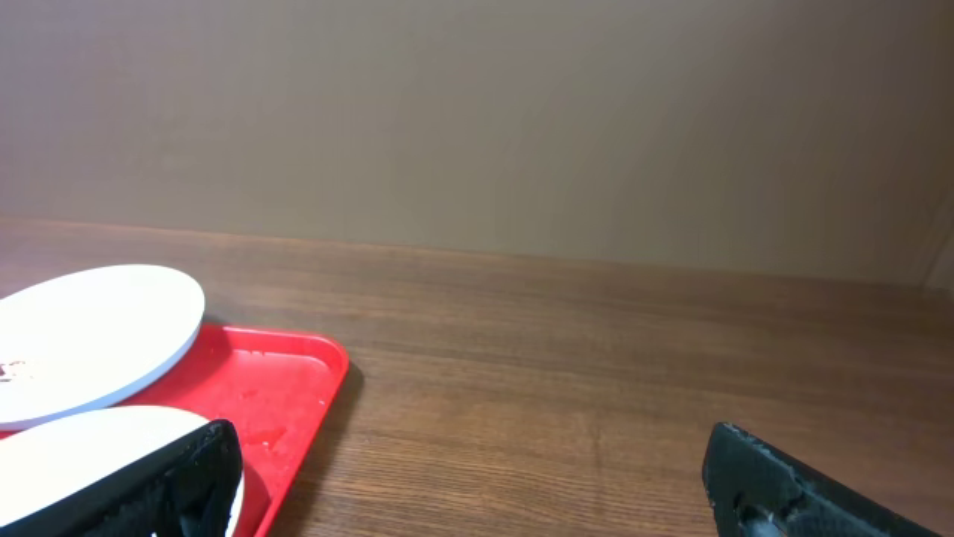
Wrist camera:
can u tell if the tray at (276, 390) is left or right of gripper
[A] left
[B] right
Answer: [A]
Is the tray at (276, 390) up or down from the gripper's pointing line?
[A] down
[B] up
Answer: [A]
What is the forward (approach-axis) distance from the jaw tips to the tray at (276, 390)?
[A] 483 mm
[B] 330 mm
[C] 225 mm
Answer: [C]
